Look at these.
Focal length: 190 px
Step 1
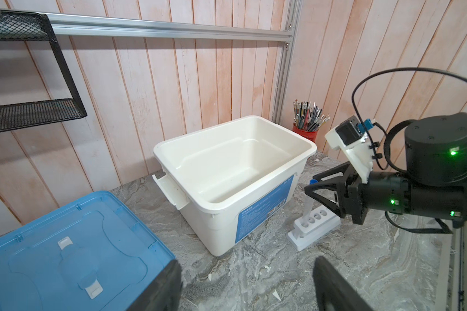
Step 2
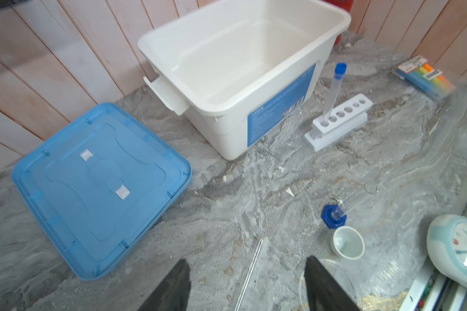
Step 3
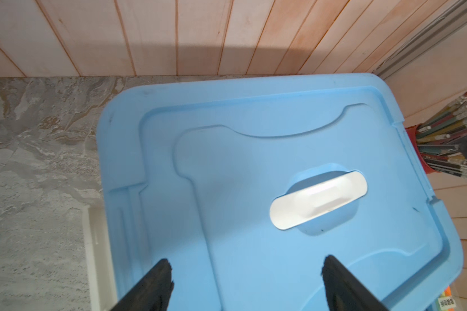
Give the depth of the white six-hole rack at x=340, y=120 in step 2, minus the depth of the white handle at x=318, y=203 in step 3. 21.6 cm.
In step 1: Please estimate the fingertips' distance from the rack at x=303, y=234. Roughly 36.5 cm.
